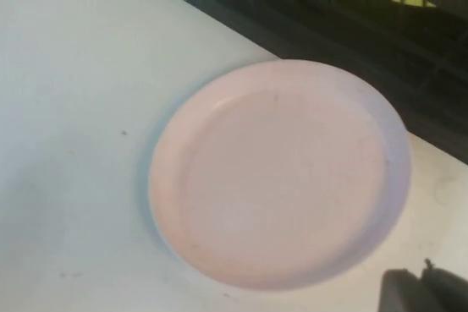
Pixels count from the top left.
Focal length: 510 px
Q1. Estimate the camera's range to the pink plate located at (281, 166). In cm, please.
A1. 39.3 cm.

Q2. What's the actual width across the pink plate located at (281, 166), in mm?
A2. 191 mm.

